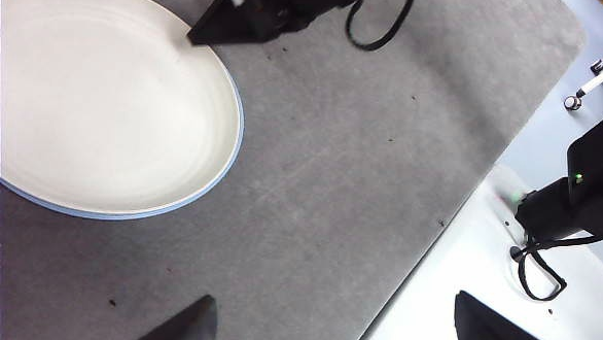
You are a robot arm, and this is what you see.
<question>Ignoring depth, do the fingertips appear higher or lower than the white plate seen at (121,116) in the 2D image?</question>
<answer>Lower.</answer>
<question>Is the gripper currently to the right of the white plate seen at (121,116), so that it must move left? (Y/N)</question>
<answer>Y.</answer>
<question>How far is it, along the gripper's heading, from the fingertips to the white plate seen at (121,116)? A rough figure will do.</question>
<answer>0.25 meters.</answer>
